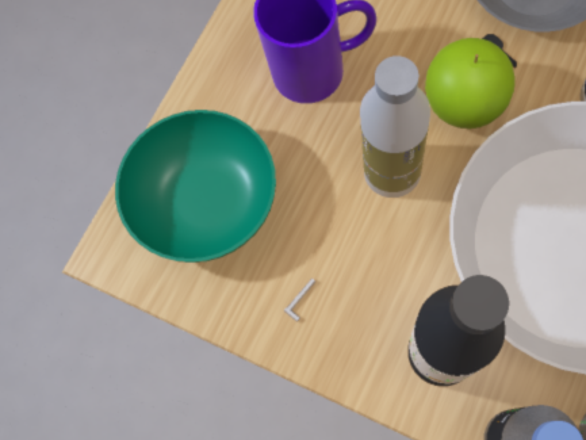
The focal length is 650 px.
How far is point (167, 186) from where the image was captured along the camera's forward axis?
633 millimetres

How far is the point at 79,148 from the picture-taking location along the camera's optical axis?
1.712 meters

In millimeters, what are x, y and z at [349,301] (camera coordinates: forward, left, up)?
(581, -51, -73)

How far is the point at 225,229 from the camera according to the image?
61.3 centimetres

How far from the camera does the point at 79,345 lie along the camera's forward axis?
155.3cm

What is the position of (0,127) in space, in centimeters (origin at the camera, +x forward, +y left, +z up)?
(175.8, 73.5, 22.9)

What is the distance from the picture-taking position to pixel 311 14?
0.622 m

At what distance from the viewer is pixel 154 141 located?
623mm

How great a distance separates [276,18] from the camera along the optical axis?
61.7 centimetres

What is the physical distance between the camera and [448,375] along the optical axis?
1.452 ft

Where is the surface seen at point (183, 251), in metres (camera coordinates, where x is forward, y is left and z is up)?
(0.598, 0.097, -0.029)

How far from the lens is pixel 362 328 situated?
0.572 m
